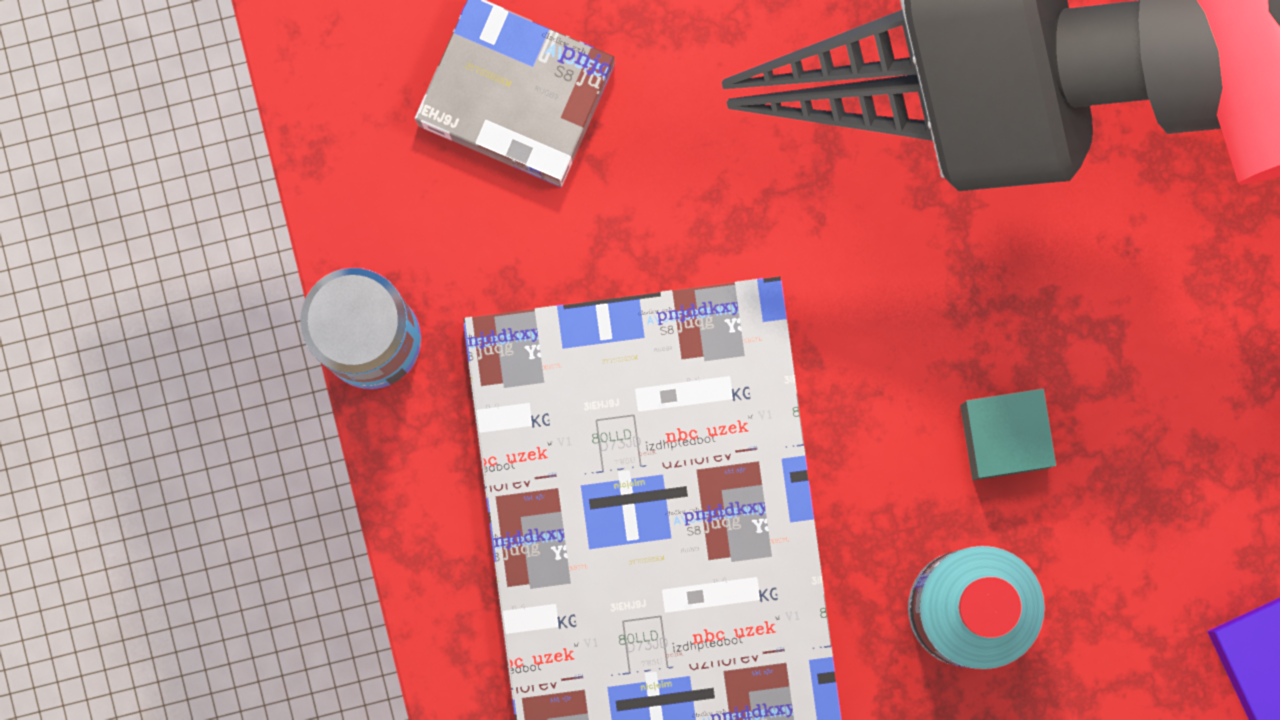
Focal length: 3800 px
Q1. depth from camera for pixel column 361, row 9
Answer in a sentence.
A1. The camera is separated from pixel column 361, row 9 by 2.04 m.

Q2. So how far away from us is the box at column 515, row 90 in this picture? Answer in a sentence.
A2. Relative to the camera, the box at column 515, row 90 sits at a depth of 2.01 m.

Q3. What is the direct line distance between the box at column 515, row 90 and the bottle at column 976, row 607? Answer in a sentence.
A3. The bottle at column 976, row 607 lies at a distance from the box at column 515, row 90 of about 0.38 m.

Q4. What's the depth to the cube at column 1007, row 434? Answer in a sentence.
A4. From the lens, the cube at column 1007, row 434 is about 1.99 m away.

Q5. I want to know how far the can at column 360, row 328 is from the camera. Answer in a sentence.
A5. Along the camera's viewing axis, the can at column 360, row 328 is 1.90 m out.

